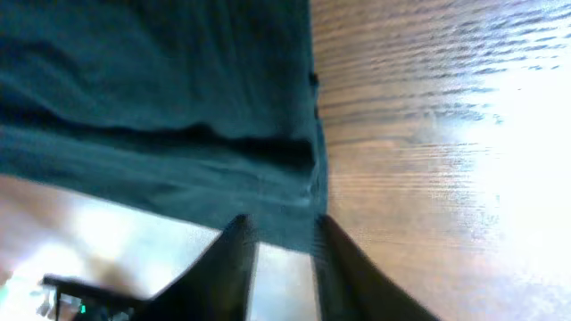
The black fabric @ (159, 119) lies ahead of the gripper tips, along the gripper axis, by 6.3 cm.
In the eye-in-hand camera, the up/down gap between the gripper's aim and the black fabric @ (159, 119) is 3.0 cm up.
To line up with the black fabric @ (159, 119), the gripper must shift left.
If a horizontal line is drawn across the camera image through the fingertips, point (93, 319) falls below it.
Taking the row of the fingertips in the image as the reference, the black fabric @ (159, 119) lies above it.
